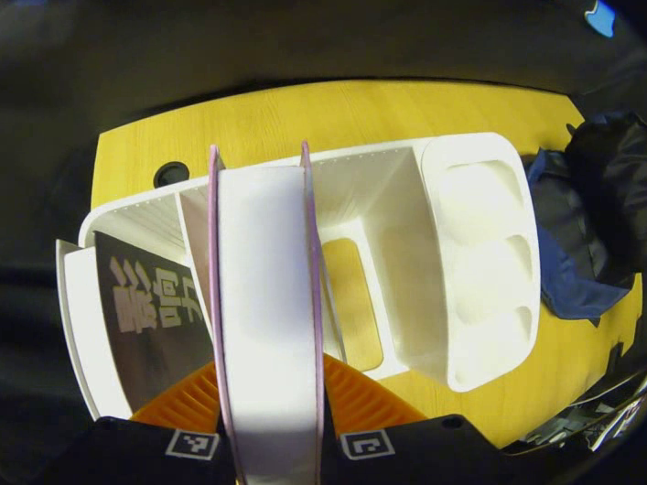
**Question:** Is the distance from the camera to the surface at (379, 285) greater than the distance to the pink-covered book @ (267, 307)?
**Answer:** yes

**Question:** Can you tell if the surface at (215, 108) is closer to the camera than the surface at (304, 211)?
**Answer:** no

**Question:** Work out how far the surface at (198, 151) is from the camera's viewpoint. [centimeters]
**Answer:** 35.9cm

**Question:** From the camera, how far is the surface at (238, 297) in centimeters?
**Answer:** 9.7cm

